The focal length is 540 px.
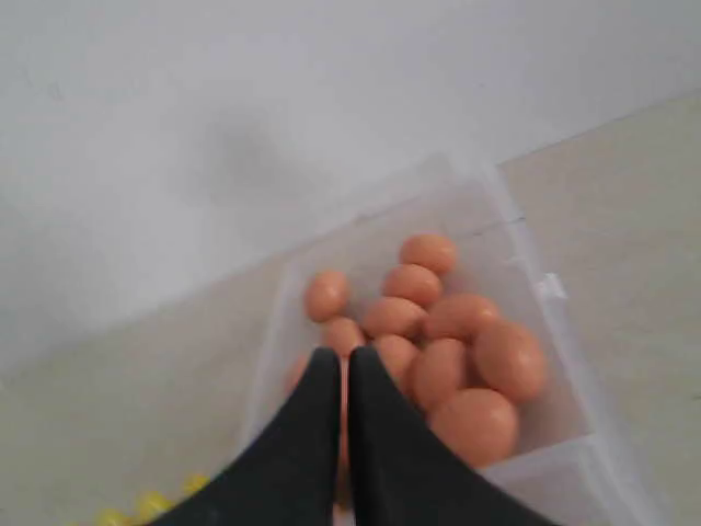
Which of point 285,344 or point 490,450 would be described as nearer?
point 490,450

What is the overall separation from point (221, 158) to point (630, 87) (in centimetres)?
49.5

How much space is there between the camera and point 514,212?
0.55m

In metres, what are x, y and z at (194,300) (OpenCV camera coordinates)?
(-0.223, 0.086, 0.782)

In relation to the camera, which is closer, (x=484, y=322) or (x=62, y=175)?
(x=484, y=322)

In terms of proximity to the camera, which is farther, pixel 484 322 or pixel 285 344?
pixel 285 344

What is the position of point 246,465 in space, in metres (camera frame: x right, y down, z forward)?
(-0.014, 0.030, 0.074)

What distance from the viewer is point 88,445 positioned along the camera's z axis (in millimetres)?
593

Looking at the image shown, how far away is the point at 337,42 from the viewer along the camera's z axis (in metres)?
0.61

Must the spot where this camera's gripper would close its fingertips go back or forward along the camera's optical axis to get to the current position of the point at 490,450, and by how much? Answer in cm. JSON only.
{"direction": "forward", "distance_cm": 19.4}

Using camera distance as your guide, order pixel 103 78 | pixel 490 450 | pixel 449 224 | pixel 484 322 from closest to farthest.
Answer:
pixel 490 450 < pixel 484 322 < pixel 449 224 < pixel 103 78

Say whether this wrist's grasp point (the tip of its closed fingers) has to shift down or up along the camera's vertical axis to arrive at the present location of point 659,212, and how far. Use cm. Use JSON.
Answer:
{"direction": "up", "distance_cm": 5.6}

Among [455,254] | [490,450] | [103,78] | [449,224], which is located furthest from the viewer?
[103,78]

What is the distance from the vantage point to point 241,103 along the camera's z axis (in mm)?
674

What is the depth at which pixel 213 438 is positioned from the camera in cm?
48.9

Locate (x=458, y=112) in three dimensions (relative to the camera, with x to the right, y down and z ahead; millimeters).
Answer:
(128, -151, 635)

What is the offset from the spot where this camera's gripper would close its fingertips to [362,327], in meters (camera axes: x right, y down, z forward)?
(0.012, 0.044, 0.358)

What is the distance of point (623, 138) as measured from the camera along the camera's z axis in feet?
1.87

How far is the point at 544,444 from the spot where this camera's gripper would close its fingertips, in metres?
0.25

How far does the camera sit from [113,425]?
59.9cm

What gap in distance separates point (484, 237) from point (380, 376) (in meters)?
0.46

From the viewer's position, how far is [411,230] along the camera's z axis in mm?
630

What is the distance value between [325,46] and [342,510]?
482 mm

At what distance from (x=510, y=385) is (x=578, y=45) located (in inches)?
16.10

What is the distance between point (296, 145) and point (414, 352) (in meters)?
0.37

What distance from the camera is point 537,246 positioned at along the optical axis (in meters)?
0.49

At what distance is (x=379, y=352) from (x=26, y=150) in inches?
24.90
